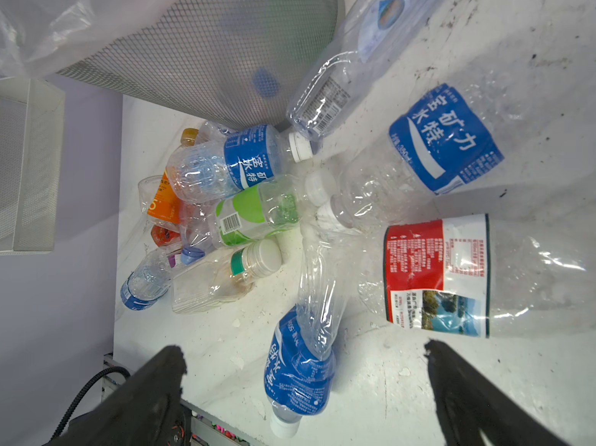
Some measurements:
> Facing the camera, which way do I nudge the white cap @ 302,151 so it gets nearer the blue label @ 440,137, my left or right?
left
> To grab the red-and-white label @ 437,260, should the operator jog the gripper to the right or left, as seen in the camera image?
right
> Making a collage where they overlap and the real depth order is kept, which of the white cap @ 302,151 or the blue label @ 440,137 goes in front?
the blue label
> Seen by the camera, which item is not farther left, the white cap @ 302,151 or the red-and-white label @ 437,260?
the red-and-white label
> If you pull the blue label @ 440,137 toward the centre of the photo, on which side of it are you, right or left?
left
